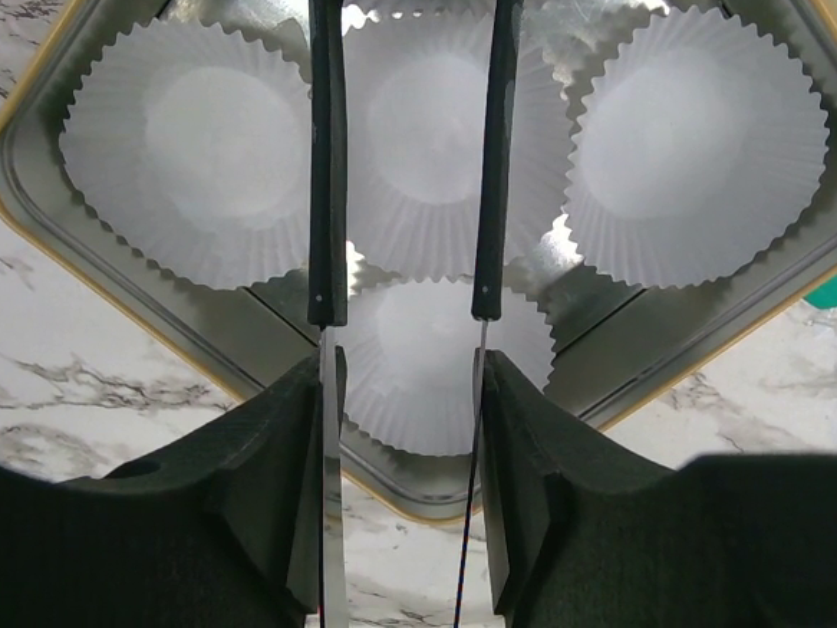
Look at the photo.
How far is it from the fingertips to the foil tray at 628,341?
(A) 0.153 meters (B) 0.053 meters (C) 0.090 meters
C
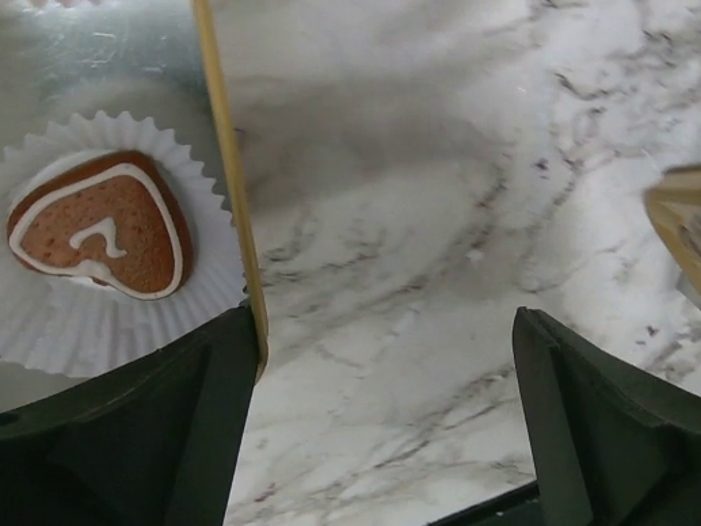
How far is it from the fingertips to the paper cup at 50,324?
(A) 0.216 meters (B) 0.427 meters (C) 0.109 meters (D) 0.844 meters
C
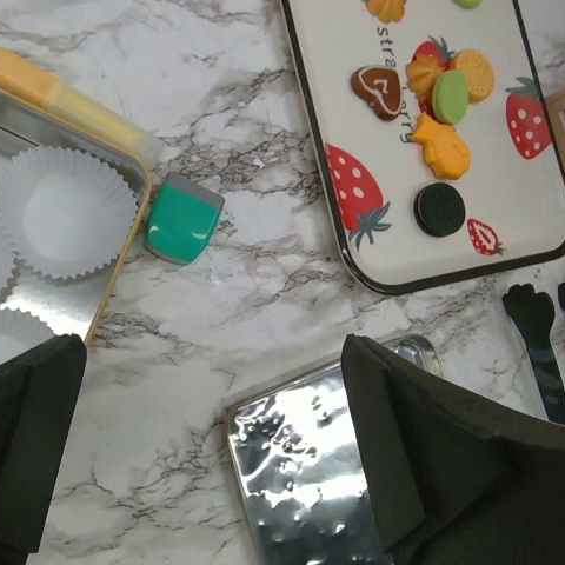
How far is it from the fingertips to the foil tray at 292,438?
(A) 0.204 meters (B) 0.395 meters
A
